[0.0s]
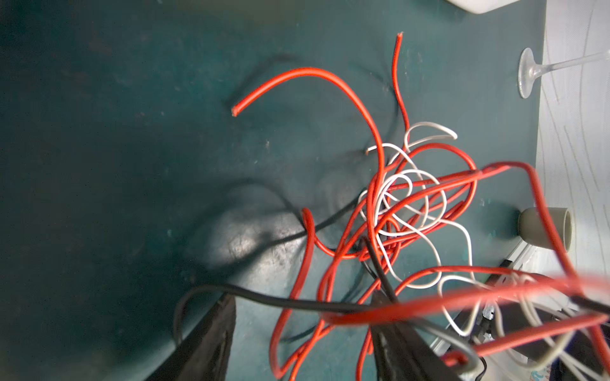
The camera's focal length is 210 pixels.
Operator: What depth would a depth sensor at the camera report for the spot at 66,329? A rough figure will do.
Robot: 0.08m.
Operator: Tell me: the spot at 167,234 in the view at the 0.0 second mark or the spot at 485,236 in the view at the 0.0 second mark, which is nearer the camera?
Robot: The spot at 167,234 in the view at the 0.0 second mark.
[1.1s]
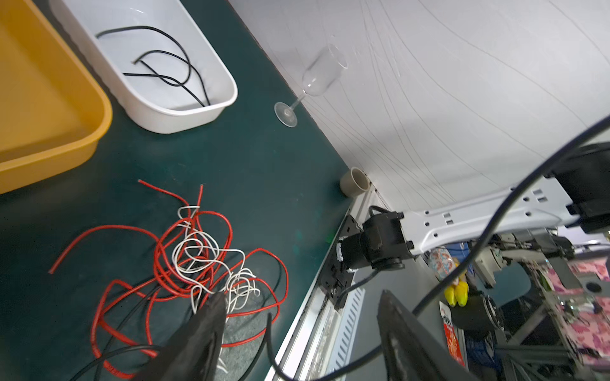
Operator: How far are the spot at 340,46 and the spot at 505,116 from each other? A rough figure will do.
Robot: 0.41m.
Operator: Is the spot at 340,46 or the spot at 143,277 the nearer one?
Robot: The spot at 143,277.
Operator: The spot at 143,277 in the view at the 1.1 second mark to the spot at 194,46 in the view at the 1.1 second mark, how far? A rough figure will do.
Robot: 0.35m.
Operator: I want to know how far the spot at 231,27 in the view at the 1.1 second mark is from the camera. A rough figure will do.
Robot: 0.54m.
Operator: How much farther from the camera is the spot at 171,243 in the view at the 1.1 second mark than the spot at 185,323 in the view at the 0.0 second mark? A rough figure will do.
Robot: 0.16m.
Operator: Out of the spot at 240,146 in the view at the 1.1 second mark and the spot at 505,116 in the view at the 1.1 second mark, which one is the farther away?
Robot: The spot at 505,116 in the view at the 1.1 second mark.
